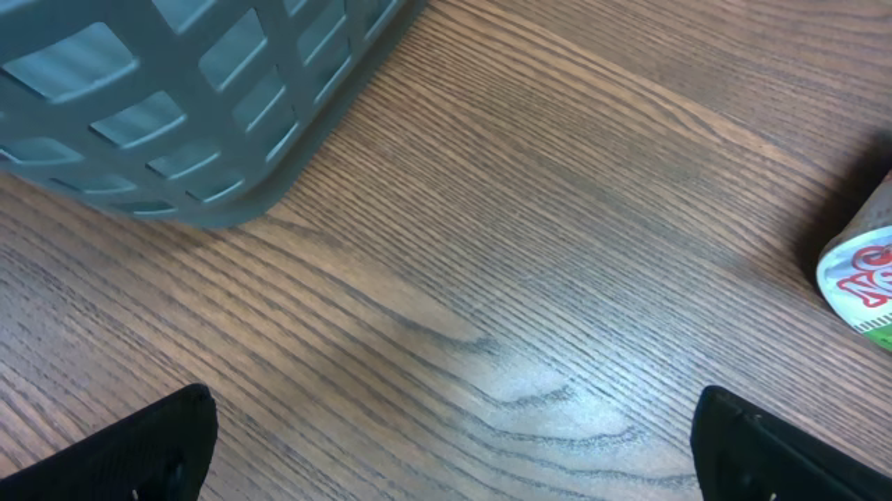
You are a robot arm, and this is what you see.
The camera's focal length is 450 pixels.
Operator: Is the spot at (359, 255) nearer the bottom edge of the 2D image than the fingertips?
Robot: No
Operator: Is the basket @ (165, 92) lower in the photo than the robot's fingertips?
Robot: No
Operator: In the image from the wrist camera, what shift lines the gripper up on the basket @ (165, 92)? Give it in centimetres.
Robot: Left by 7.0cm; up by 5.9cm
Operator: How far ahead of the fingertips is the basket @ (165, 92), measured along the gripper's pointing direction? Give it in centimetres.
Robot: 4.7cm
